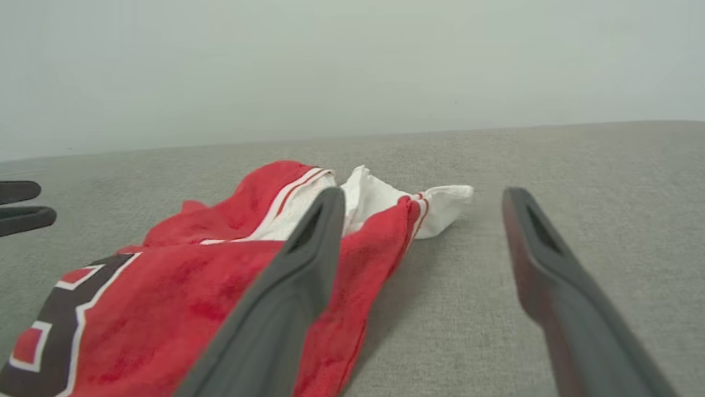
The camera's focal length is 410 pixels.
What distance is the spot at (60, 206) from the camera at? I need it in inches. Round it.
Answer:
about 17 in
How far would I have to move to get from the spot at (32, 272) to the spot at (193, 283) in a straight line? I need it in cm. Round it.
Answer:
about 24 cm
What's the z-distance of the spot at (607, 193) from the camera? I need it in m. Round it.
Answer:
about 0.29 m
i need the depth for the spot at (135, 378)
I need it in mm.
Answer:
about 169 mm
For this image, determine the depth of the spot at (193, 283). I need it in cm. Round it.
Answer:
about 18 cm
